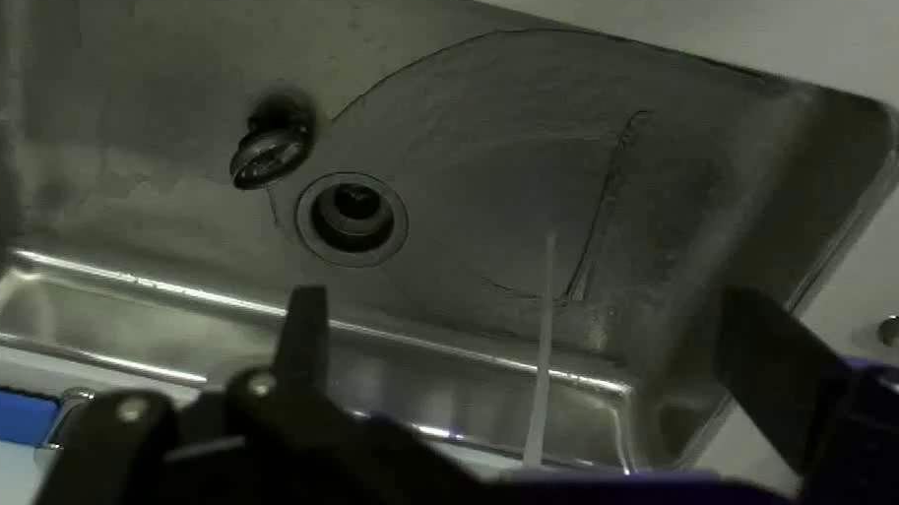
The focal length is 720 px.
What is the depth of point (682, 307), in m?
0.734
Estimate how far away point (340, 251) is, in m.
0.764
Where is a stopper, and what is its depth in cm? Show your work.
Position in the image: (271, 157)
Edge pixels: (258, 188), (297, 90)
Size in pixels = √((297 − 258)² + (188 − 90)²) = 105 px
True size ≈ 10.0 cm
Depth = focal length × true size ÷ size in pixels = 720 × 10.0 ÷ 105 = 68.6 cm
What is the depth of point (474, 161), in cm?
68.5
